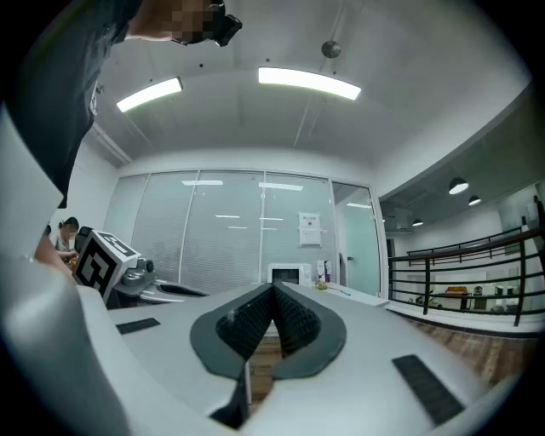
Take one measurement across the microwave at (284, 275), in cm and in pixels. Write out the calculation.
True span ≈ 41.8 cm
Endpoints: (267, 275), (310, 275)
Span in pixels = 310 − 267 = 43 px
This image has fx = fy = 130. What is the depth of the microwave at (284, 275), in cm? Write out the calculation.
Depth = focal length × true span / span in pixels = 130 × 41.8 / 43 = 126.4 cm
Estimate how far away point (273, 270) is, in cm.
121.8
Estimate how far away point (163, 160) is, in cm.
191.6
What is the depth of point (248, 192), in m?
1.86
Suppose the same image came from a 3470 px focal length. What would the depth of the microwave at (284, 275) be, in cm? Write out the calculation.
Depth = focal length × true span / span in pixels = 3470 × 41.8 / 43 = 3373.2 cm
